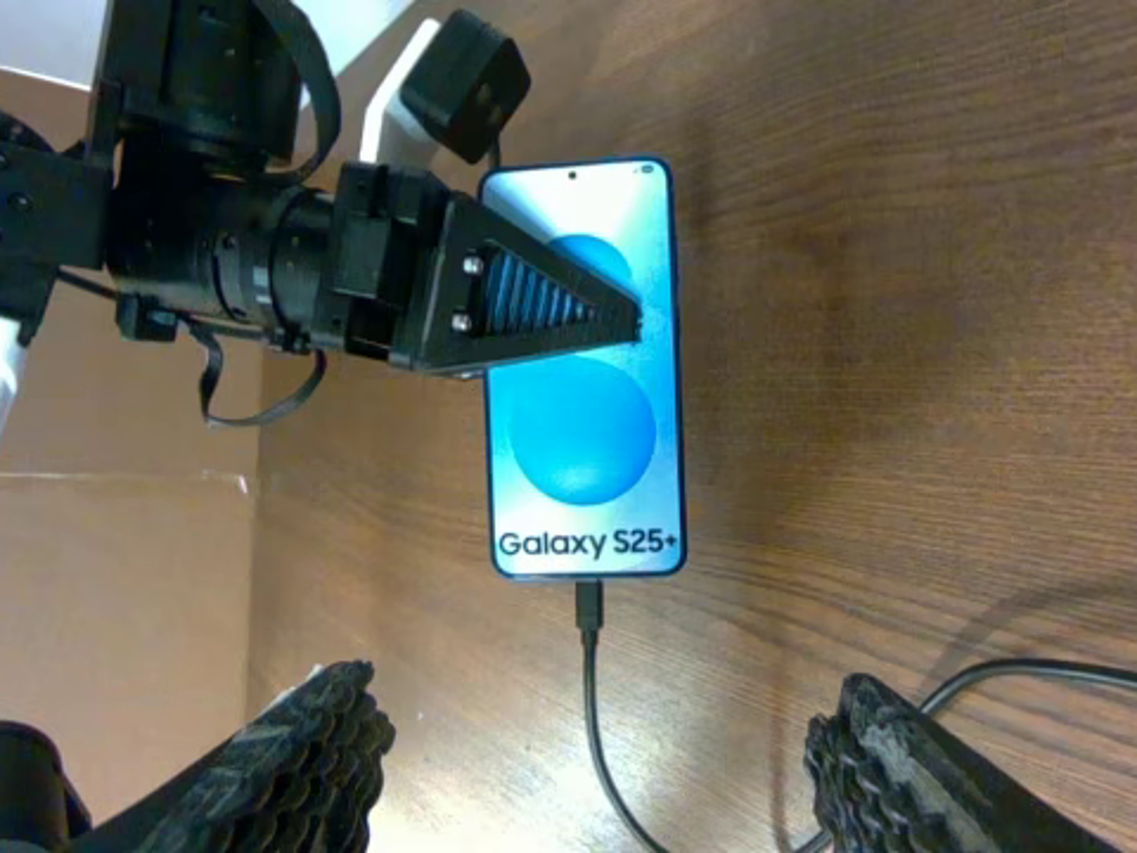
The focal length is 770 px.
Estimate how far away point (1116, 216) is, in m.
0.215
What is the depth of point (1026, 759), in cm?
22.6
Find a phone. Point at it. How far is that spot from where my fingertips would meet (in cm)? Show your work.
Where the fingertips would meet: pixel (605, 706), depth ~ 9.5 cm
Phone: pixel (583, 411), depth ~ 28.2 cm
Forward = object depth - fingertip depth = 28.2 - 9.5 = 18.7 cm
Right of the fingertips ~ -0.8 cm
Down from the fingertips ~ -4.0 cm
Distance = sqrt(forward**2 + right**2 + down**2) = sqrt(18.7**2 + (-0.8)**2 + (-4.0)**2) = 19.1 cm
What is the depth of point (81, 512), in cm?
82.4
